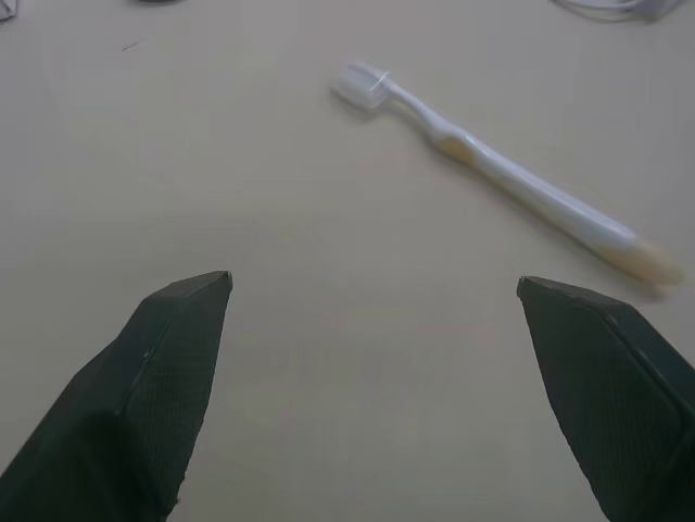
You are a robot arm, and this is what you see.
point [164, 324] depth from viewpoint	6.7 centimetres
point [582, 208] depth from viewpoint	17.3 centimetres
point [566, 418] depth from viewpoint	7.9 centimetres
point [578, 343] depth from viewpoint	7.6 centimetres
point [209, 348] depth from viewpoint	8.6 centimetres
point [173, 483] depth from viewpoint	6.8 centimetres
